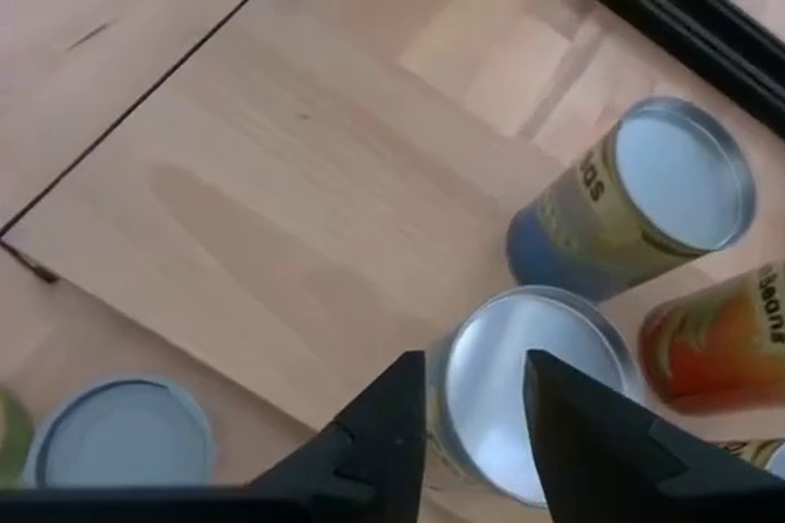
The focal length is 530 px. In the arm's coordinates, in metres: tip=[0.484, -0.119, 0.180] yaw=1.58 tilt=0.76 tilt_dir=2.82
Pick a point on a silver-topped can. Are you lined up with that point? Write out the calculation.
Silver-topped can: at (492, 382)
Going straight down, the gripper lands at: (357, 439)
Offset right in the picture ≈ 0.022 m
Offset up in the picture ≈ 0.009 m
Picture right, in the arm's axes = (cos(yaw), sin(yaw)) = (cos(1.58), sin(1.58)) = (-0.009, 1.000)
Picture up, in the arm's axes = (-sin(yaw), cos(yaw)) = (-1.000, -0.009)
Move = offset right × picture right + offset up × picture up = 0.022 × (-0.009, 1.000) + 0.009 × (-1.000, -0.009) = (-0.009, 0.022) m
New position = tip + move = (0.484, -0.119) + (-0.009, 0.022) = (0.475, -0.097) m
Length of the move = √((-0.009)² + 0.022²) = 0.024 m
Lined up (within 0.02 m)? 0.024 ≥ 0.02, so no
